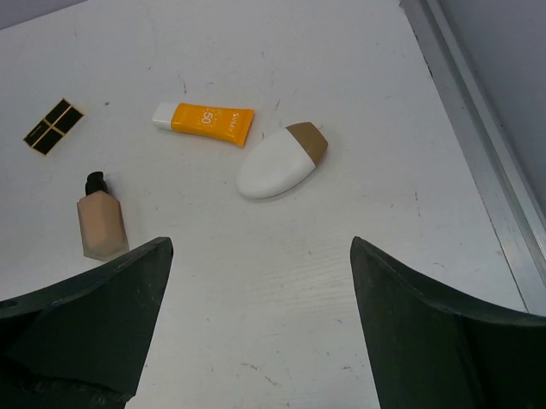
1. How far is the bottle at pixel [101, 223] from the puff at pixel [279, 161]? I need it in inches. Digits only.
7.6
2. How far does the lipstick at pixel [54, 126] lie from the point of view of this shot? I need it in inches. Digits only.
16.8
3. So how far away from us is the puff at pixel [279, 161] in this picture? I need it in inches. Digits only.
13.0
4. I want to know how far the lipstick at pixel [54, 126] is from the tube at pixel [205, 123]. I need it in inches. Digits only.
8.3
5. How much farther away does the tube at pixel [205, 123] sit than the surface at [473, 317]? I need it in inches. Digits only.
12.2
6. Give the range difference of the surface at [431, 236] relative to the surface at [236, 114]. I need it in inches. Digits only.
-3.0
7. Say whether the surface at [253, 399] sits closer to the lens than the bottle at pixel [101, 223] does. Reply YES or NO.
YES.
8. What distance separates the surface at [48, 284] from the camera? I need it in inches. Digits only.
14.6
